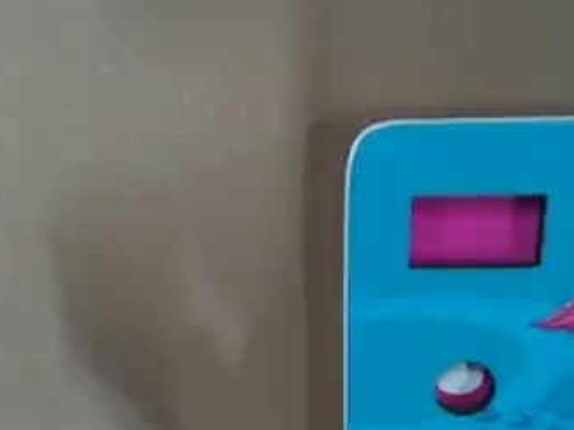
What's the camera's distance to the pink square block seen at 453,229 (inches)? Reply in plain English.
5.1 inches, roughly.

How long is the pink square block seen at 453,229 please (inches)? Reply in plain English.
Probably 1.0 inches.

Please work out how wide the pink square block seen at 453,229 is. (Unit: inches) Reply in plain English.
Something like 0.5 inches.

